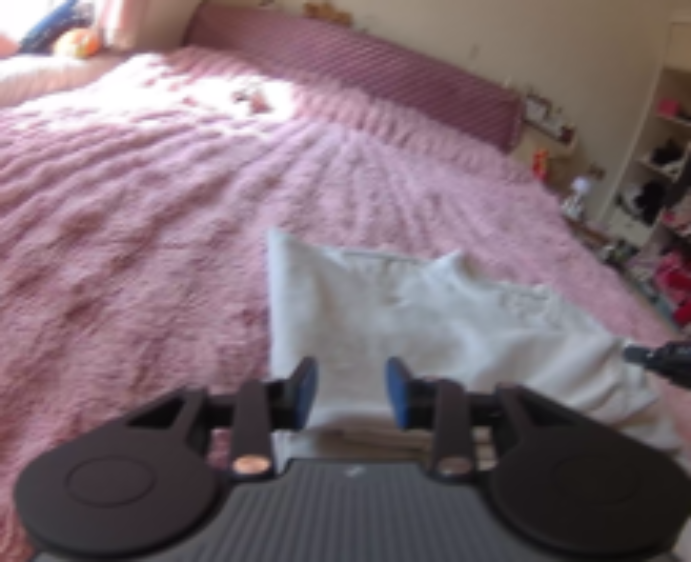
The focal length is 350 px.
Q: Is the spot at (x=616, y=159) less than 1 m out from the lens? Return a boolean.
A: false
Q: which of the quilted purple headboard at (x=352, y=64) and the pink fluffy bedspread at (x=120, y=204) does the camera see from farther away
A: the quilted purple headboard
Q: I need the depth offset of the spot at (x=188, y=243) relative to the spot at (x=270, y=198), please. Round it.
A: -0.16 m
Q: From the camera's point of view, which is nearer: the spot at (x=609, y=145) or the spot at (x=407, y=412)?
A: the spot at (x=407, y=412)
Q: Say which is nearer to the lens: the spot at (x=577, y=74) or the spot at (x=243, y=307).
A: the spot at (x=243, y=307)
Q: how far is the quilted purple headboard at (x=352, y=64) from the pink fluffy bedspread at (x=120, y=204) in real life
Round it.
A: 1.76 m
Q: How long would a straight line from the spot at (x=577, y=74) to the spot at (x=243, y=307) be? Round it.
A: 2.73 m
